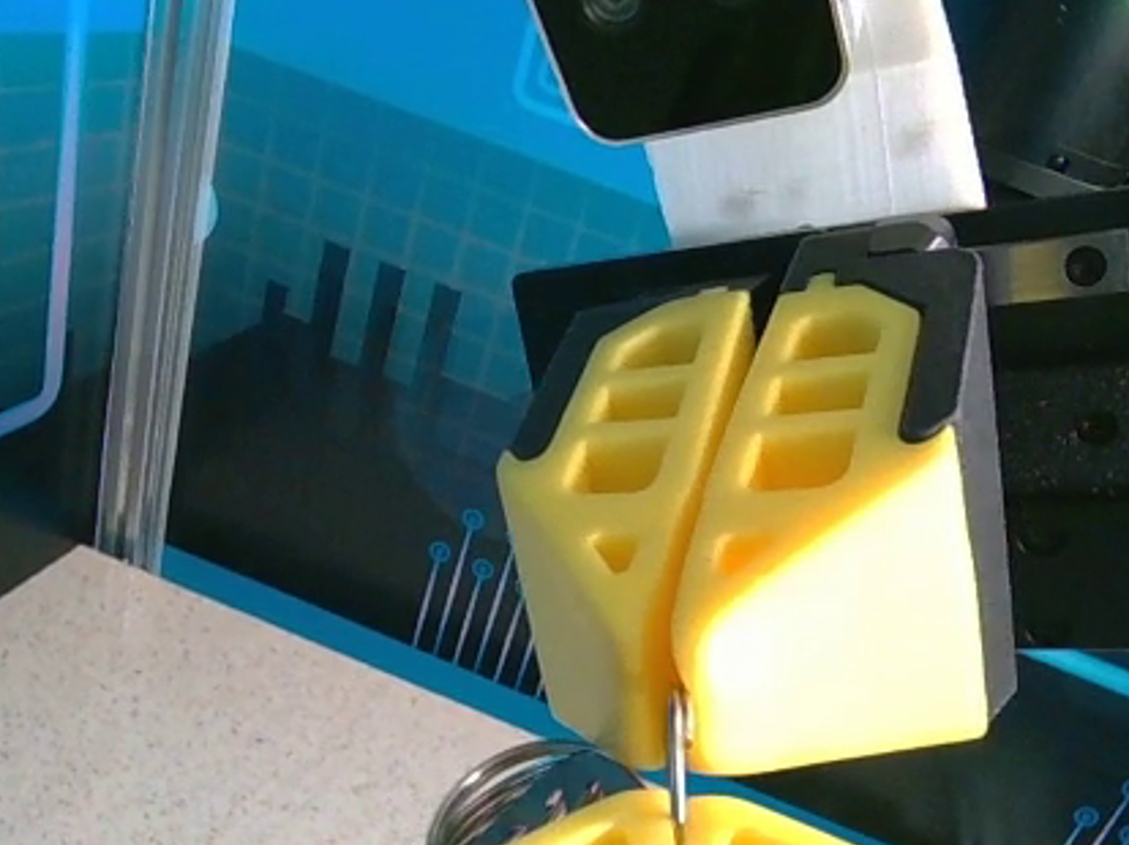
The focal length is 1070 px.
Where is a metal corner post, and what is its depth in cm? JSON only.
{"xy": [137, 513], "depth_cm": 84.8}
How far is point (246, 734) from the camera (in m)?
0.73
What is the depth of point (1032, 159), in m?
0.21
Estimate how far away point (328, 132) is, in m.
0.71
